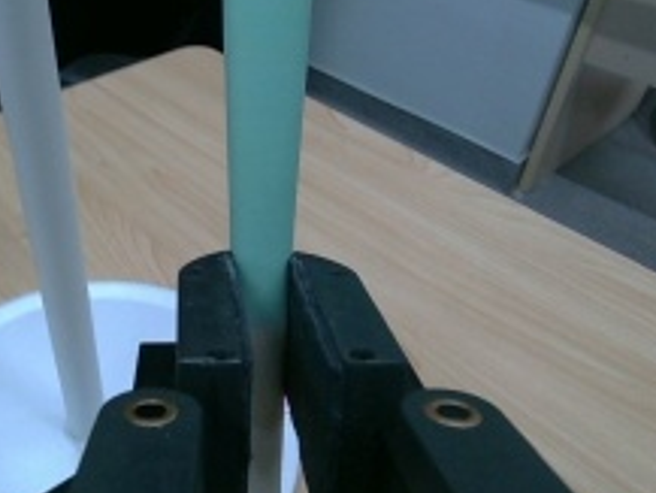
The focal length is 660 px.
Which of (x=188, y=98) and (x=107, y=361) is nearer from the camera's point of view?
(x=107, y=361)

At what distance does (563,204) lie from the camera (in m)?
1.692

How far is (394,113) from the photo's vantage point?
5.817 ft

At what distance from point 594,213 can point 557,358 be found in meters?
1.365

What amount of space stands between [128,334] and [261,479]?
0.255m

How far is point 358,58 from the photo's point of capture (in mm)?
1759

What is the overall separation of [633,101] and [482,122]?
1.907 ft

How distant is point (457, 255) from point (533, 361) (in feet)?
0.310

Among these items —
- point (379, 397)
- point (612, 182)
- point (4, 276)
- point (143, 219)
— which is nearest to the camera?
point (379, 397)

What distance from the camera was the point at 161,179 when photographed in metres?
0.492

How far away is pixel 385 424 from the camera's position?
7.7 cm

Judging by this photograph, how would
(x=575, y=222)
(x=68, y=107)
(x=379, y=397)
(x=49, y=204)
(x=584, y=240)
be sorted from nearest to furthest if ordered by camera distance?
(x=379, y=397)
(x=49, y=204)
(x=584, y=240)
(x=68, y=107)
(x=575, y=222)

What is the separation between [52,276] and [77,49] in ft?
5.140

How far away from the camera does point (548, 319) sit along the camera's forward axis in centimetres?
43.1

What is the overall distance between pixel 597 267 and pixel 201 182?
280 mm

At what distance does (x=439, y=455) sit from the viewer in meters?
0.065

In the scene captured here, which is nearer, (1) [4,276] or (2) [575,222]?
(1) [4,276]

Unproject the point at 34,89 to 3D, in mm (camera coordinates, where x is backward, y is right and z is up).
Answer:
(-185, -87, 47)

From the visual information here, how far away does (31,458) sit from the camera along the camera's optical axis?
0.950 ft

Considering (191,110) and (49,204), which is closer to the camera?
(49,204)

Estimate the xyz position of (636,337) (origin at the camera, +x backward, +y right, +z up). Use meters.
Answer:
(-0.430, 0.180, -0.055)

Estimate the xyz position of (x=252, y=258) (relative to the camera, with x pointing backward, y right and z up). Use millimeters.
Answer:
(-95, -11, -2)

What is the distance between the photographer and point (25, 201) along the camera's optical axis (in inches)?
8.29
